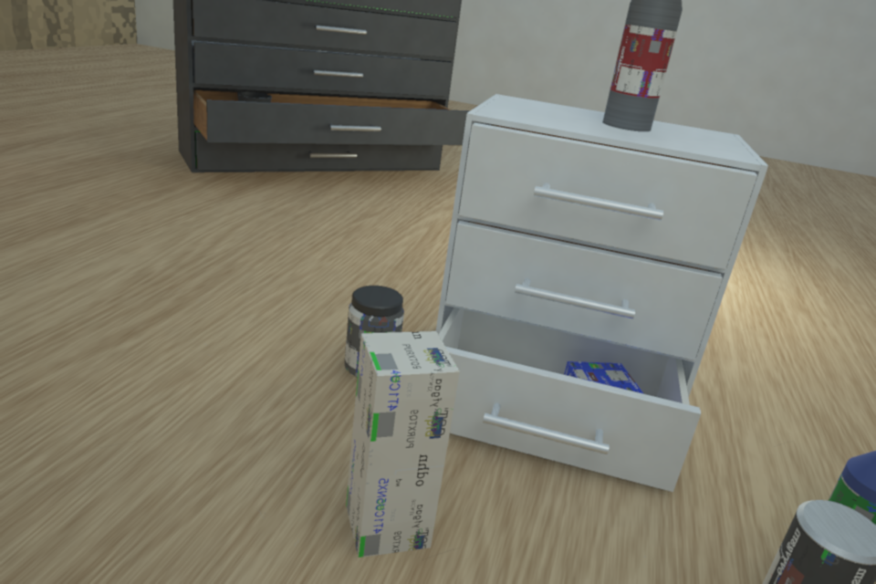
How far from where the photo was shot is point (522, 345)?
3.107 feet

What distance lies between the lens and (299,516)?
65.3cm

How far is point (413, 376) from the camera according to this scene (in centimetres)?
54.2

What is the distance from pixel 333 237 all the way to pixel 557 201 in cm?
68.9

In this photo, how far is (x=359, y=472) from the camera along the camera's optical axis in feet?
1.992

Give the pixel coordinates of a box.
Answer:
[399, 440]

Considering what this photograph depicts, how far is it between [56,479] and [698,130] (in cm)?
85.5

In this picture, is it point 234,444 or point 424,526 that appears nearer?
point 424,526

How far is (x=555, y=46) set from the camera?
9.713ft

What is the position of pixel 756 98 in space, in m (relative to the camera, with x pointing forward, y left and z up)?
(2.801, -1.353, 0.825)

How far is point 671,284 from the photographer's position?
75.9cm

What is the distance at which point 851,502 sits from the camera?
2.217 ft

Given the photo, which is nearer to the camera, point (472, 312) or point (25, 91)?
point (472, 312)

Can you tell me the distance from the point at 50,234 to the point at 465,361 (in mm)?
866

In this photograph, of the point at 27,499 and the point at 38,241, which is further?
the point at 38,241

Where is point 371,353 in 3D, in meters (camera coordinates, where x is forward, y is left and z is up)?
(0.561, 0.056, -0.052)

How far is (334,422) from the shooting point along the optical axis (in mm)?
798

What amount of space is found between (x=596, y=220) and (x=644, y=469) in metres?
0.288
